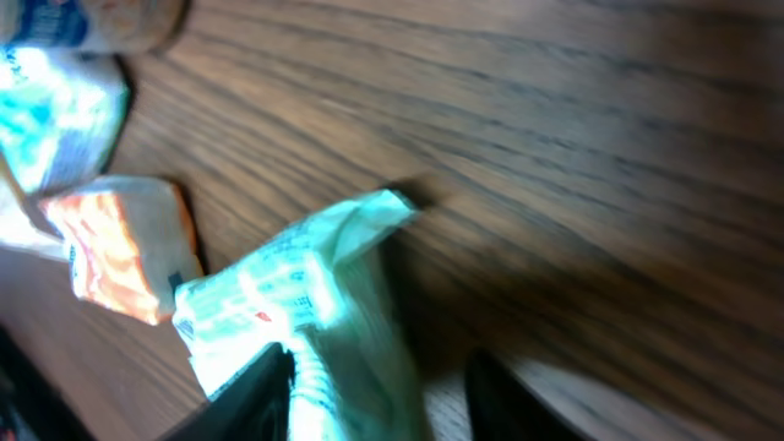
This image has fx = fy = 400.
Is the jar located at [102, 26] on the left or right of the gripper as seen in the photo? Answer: left
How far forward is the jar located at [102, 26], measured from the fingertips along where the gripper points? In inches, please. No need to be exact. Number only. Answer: 2
